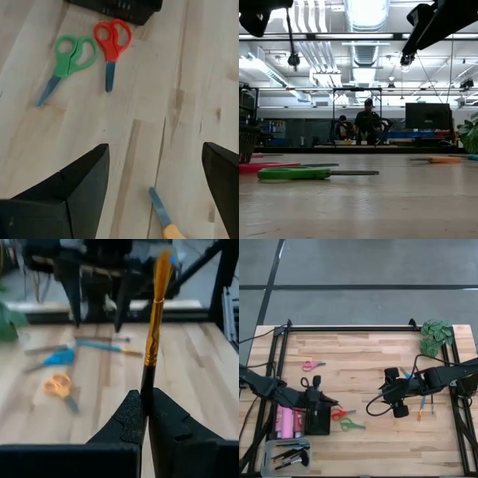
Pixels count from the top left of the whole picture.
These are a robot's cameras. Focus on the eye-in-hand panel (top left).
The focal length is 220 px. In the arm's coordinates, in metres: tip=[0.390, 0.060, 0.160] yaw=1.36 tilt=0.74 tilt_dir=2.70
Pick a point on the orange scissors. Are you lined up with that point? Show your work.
Orange scissors: at (160, 212)
Going straight down, the gripper lands at: (120, 180)
Gap right in the image ≈ 0.049 m
Gap up in the image ≈ -0.037 m
Image right, in the arm's axes = (cos(yaw), sin(yaw)) = (cos(1.36), sin(1.36)) = (0.209, 0.978)
Image up, in the arm's axes = (-sin(yaw), cos(yaw)) = (-0.978, 0.209)
Move = gap right × image right + gap up × image up = 0.049 × (0.209, 0.978) + (-0.037) × (-0.978, 0.209) = (0.046, 0.040) m
Goal = tip + move = (0.390, 0.060) + (0.046, 0.040) = (0.436, 0.100) m
Length of the move = √(0.046² + 0.040²) = 0.061 m
Lined up (within 0.02 m)? 0.061 ≥ 0.02, so no
